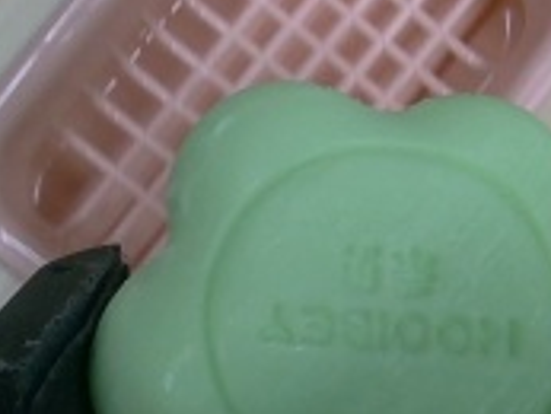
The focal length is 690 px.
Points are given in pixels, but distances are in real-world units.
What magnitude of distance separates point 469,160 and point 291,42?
0.10 metres

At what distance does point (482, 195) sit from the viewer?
0.225ft

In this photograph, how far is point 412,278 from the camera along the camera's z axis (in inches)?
2.63

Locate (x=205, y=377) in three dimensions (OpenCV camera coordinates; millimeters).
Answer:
(-7, 17, 67)

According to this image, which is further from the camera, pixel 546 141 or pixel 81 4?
pixel 81 4

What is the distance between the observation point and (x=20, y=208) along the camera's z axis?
0.14m

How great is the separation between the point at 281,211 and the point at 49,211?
0.301 feet

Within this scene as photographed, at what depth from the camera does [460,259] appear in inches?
2.64

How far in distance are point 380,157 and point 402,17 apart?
10.4cm

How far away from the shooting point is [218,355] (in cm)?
6.7

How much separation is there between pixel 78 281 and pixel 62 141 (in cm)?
7.4

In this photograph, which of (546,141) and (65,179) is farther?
(65,179)

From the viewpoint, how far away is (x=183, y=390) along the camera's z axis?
0.07m

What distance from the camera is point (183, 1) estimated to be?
16.4 centimetres

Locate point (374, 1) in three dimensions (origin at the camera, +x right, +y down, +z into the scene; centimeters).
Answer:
(2.3, -4.8, 16.5)

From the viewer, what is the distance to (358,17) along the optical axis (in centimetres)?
16.5

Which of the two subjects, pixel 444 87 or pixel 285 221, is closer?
pixel 285 221

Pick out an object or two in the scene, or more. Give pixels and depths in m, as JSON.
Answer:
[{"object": "green soap", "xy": [377, 358], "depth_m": 0.067}, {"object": "pink dish", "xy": [97, 106], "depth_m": 0.155}]
